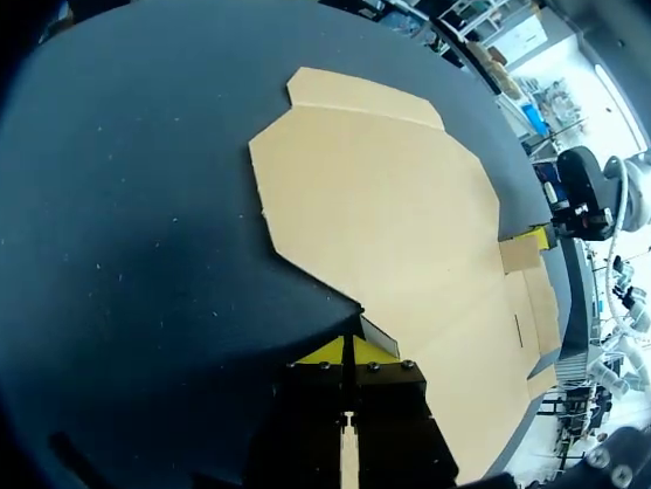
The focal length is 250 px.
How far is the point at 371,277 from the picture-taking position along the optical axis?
0.450ft

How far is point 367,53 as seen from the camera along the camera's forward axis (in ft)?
0.768

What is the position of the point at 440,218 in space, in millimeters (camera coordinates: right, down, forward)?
(92, -22, 184)

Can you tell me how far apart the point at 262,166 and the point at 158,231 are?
6.5cm

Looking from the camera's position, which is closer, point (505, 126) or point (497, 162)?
point (497, 162)

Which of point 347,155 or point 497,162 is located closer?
point 347,155

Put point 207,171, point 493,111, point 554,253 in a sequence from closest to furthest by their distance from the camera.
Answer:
point 207,171, point 554,253, point 493,111

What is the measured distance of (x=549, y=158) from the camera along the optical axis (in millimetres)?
2323

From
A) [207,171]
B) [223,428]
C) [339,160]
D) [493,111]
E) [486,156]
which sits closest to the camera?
[223,428]

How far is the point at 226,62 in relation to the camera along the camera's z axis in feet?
0.462

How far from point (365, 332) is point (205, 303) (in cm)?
8.2

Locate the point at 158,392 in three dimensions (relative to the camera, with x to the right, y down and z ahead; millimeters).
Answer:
(-76, 63, 75)

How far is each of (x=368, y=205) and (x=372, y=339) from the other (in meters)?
0.082

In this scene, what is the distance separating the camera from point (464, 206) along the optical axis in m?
0.208

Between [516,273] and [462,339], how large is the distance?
149 mm

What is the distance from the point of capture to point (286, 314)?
0.369 ft

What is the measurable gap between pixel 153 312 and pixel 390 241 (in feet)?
0.454

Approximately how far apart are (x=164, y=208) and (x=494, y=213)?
0.309m

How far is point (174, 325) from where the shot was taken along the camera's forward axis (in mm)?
89

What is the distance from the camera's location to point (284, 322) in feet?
0.363

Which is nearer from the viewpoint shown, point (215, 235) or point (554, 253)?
point (215, 235)

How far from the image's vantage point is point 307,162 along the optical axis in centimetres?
14.2

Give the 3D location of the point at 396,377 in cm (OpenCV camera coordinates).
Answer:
(2.3, 4.4, 7.1)
